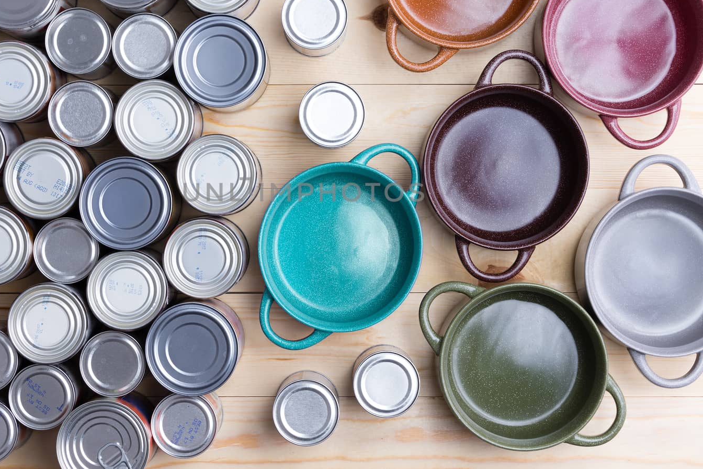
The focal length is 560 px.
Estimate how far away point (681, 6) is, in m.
0.505
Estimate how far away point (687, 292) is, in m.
0.513
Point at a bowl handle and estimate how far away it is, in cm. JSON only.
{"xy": [673, 382], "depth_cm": 48.1}
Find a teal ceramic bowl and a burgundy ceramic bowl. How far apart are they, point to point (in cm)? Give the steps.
Teal ceramic bowl: pixel (340, 247), depth ≈ 50.4 cm
Burgundy ceramic bowl: pixel (506, 167), depth ≈ 50.9 cm
Gap in the image plane ≈ 16.8 cm
Depth gap = 50.9 - 50.4 = 0.5 cm
Total distance = sqrt(gap in the image plane^2 + depth gap^2) = sqrt(16.8^2 + 0.5^2) = 16.8 cm
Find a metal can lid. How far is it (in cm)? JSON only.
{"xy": [126, 203], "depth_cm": 45.9}
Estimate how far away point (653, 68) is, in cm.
50.6
